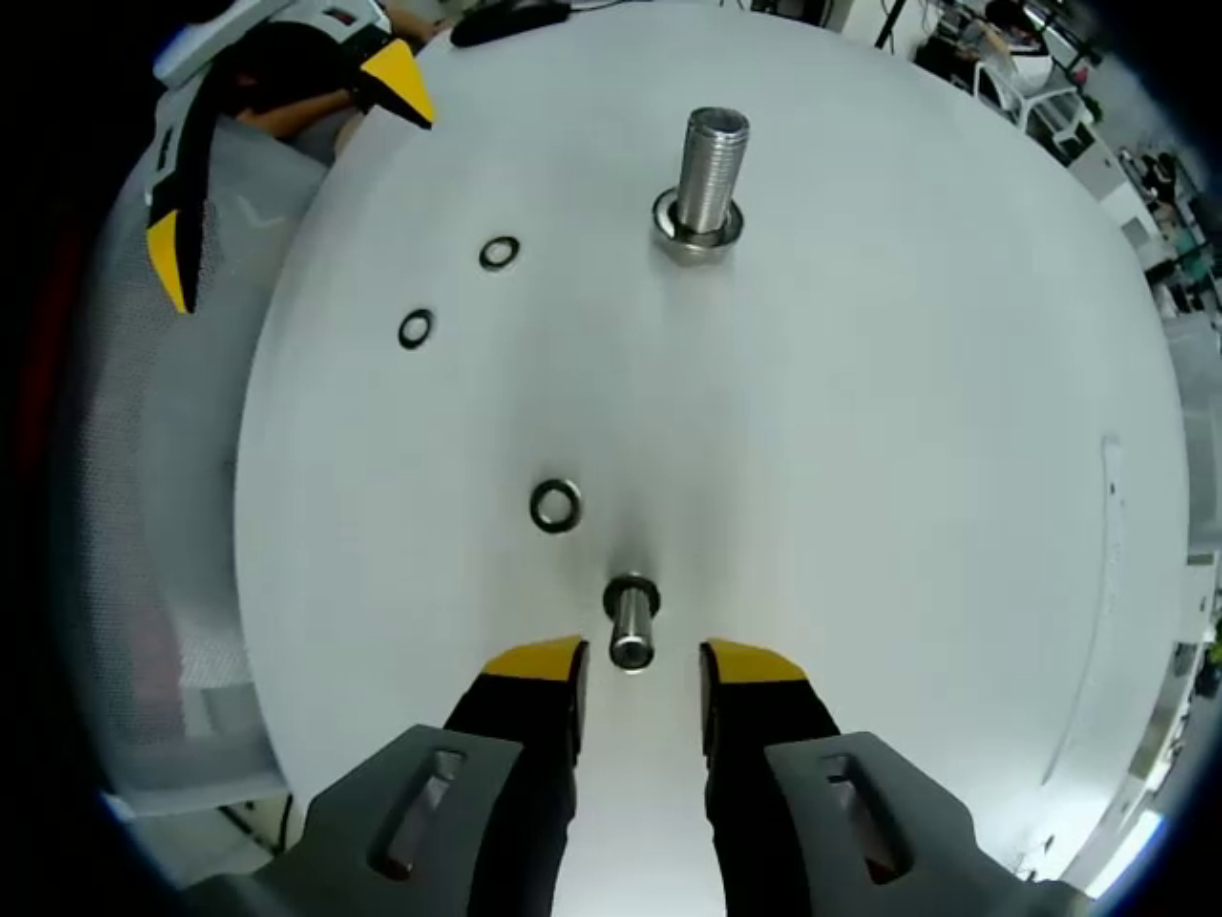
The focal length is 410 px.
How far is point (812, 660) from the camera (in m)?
0.130
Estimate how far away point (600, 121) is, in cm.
16.3
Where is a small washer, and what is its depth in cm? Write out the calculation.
Location: (566, 520)
Edges: (555, 480), (555, 533)
Size in pixels = 533 - 480 = 53 px
Real size: about 1.9 cm
Depth = focal length * real size / size in pixels = 410 * 1.9 / 53 = 14.7 cm
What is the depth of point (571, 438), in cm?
14.2
